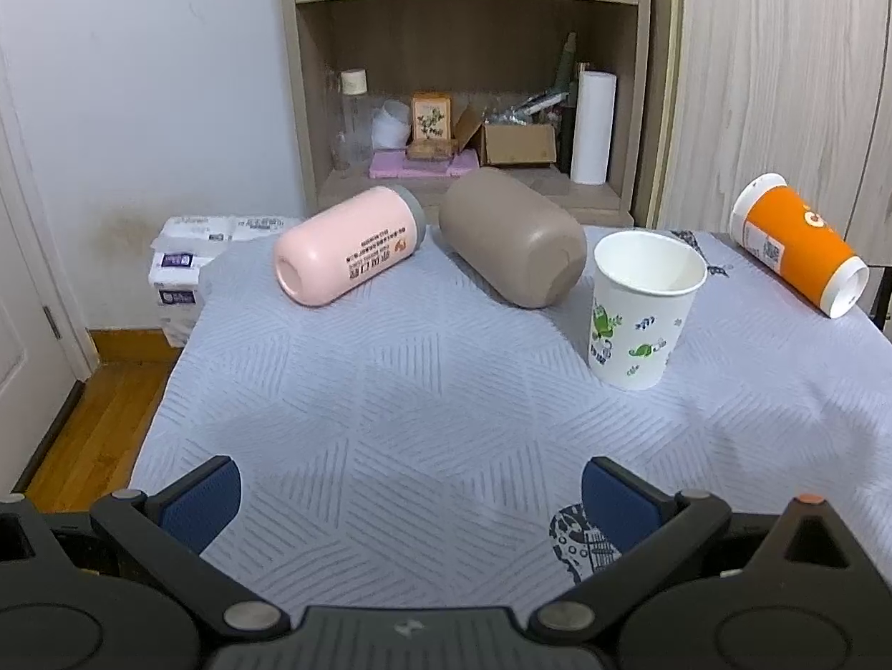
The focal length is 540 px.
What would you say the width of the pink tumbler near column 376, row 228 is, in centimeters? 5.8 centimeters
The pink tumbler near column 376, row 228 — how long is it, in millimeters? 121 millimeters
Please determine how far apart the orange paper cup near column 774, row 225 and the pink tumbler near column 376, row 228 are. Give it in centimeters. 35.1 centimeters
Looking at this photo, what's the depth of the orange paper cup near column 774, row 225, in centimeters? 38.7 centimeters
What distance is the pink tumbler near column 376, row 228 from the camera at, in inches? 15.1 inches
